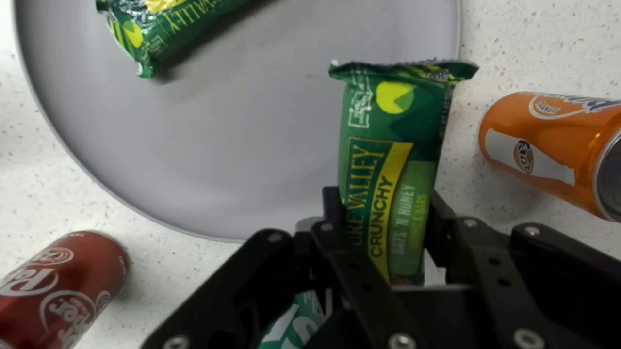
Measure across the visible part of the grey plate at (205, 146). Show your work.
Actual size: about 14.5 cm
Edge pixels: (236, 23), (236, 240)
Size in the image = 240 - 23 = 217 px
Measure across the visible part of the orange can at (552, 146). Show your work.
Actual size: about 5.7 cm
Edge pixels: (548, 192), (557, 94)
Size in the image = sqrt((557 - 548)^2 + (192 - 94)^2) = 98 px
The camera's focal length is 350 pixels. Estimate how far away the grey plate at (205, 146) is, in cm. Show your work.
Depth = focal length * actual size / size in the image = 350 * 14.5 / 217 = 23.4 cm
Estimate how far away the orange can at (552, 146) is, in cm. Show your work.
Depth = focal length * actual size / size in the image = 350 * 5.7 / 98 = 20.4 cm
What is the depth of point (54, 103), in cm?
22.1
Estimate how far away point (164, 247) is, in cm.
26.6
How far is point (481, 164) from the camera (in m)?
0.261
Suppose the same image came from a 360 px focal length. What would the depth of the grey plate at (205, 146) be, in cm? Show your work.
Depth = focal length * actual size / size in the image = 360 * 14.5 / 217 = 24.1 cm
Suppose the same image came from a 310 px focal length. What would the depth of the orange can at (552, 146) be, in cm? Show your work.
Depth = focal length * actual size / size in the image = 310 * 5.7 / 98 = 18.0 cm
